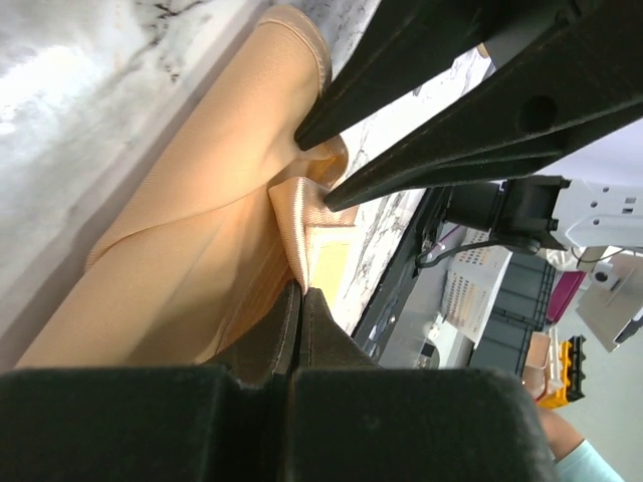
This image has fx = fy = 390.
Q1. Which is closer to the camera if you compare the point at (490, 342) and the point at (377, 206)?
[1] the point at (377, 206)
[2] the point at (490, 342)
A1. 1

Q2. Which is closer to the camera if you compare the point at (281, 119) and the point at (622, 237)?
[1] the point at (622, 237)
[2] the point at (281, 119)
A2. 2

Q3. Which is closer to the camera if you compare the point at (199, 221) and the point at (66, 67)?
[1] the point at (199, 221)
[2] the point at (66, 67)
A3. 2

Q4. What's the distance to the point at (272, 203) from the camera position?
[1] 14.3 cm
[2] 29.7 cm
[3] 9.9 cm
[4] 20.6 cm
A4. 1

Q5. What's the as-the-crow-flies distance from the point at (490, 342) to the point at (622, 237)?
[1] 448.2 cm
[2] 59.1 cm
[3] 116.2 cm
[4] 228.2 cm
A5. 4

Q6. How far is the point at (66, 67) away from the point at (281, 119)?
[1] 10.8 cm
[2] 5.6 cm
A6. 2

